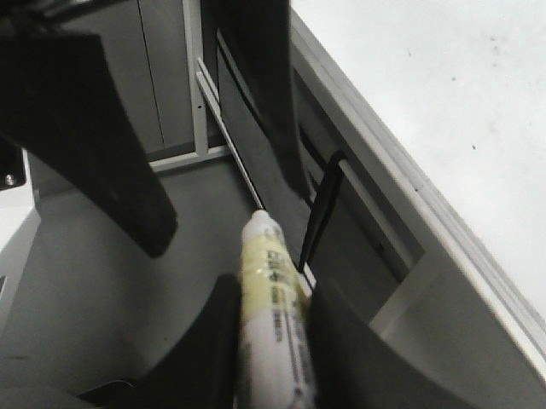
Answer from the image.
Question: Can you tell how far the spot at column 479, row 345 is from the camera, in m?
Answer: 0.319 m

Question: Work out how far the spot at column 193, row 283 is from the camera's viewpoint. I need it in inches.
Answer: 44.6 in

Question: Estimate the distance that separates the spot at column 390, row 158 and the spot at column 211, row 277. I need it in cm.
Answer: 92.9 cm

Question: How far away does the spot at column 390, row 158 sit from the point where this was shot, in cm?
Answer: 28.9 cm

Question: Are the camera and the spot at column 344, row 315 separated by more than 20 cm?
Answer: no

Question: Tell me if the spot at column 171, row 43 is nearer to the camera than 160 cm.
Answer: yes

